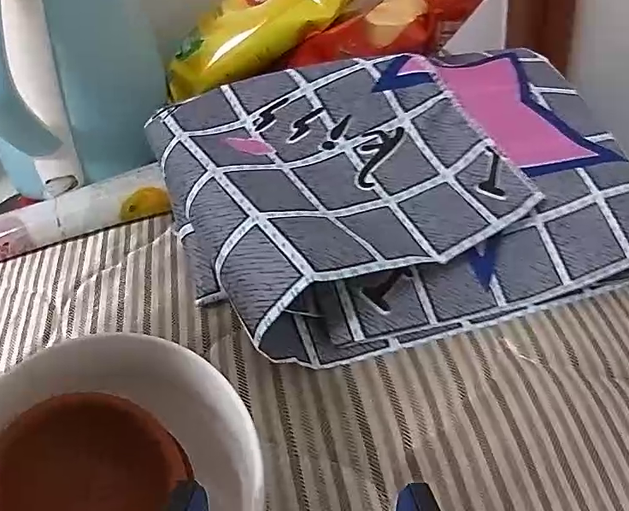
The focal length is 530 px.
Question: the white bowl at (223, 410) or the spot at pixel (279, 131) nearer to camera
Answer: white bowl at (223, 410)

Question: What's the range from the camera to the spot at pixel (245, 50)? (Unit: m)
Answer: 0.374

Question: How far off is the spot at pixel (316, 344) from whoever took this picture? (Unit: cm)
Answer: 24.4

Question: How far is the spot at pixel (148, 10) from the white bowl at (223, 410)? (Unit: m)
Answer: 0.411

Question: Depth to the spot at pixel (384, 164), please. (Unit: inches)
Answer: 11.3

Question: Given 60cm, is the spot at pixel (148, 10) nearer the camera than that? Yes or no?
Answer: yes

